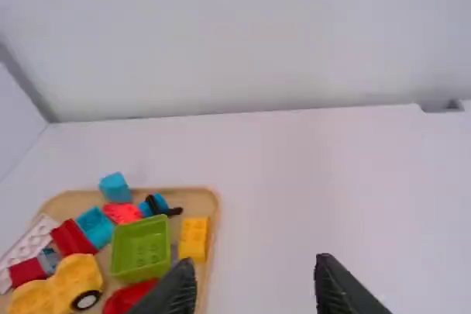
Q1. Determine if the end effector, advanced 9.9 centimetres along its pointing direction, would still be short of the green open block near <140, 250>. Yes or no?
A1. Yes

Q2. How much lateral travel brings the tool tip in line with the green open block near <140, 250>?
A2. Left 13.0 centimetres

